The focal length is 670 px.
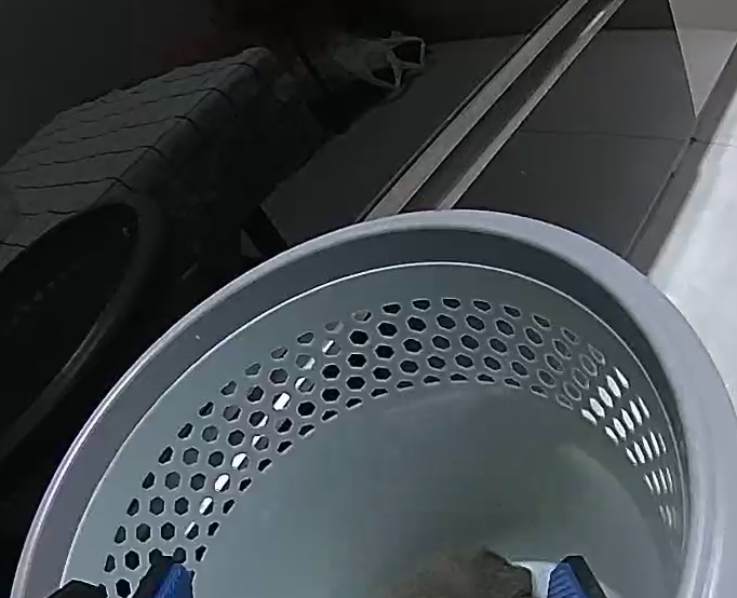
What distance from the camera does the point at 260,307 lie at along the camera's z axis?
0.967ft

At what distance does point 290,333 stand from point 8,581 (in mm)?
199

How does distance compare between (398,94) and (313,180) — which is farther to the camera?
(398,94)

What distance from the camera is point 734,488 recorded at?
132 millimetres

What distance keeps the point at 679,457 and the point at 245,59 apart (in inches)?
11.66

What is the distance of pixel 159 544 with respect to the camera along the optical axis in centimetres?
28.8

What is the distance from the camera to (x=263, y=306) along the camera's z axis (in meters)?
0.29

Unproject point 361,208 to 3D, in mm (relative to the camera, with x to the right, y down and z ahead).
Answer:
(-4, -58, 423)

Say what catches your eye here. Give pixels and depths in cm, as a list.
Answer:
- grey perforated wastebasket (429,230): 25.8 cm

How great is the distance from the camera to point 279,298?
0.965 ft

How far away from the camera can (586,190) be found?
63.1 cm

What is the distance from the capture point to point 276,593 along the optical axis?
1.110 ft

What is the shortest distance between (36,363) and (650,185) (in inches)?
27.44

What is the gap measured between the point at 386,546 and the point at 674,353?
26.0cm

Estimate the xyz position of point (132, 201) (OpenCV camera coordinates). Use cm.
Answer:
(-11.6, -5.2, 31.5)

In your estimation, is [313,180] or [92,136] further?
[313,180]

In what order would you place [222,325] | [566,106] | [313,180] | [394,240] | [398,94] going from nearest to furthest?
[394,240] < [222,325] < [313,180] < [398,94] < [566,106]

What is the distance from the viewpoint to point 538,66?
1.759 feet
